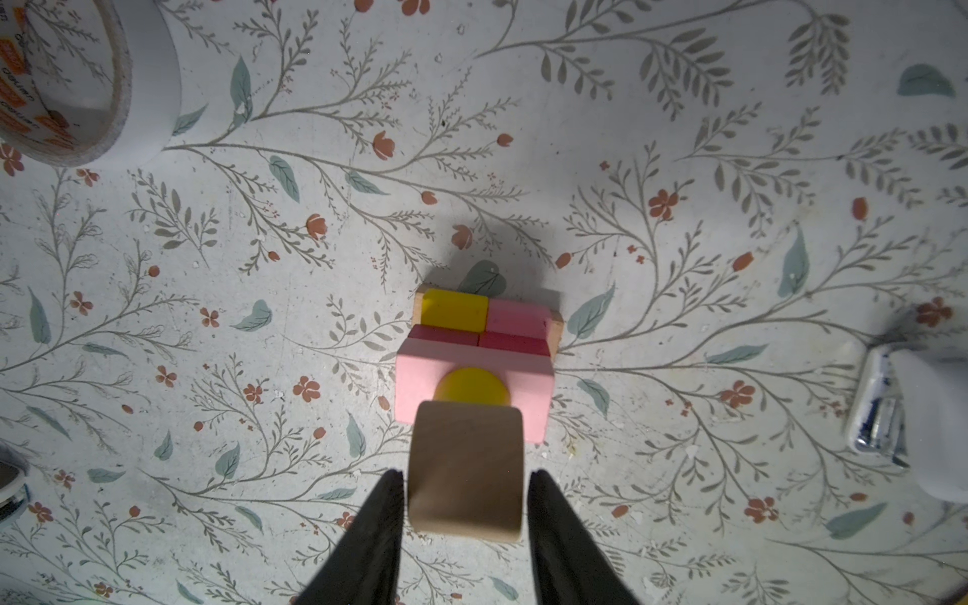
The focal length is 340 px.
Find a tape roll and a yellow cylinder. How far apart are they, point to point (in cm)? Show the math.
Tape roll: pixel (132, 79), depth ≈ 14.5 cm
Yellow cylinder: pixel (472, 381), depth ≈ 12.3 cm
Difference in the image plane ≈ 18.7 cm
Depth difference = 14.5 − 12.3 = 2.2 cm
Total distance = √(difference in the image plane² + depth difference²) = √(18.7² + 2.2²) = 18.8 cm
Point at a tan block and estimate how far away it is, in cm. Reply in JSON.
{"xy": [467, 472], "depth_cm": 8.4}
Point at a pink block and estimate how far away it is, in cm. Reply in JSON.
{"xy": [419, 386], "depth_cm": 13.1}
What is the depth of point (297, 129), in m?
0.167
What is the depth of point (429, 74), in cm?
15.5
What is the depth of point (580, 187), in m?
0.162
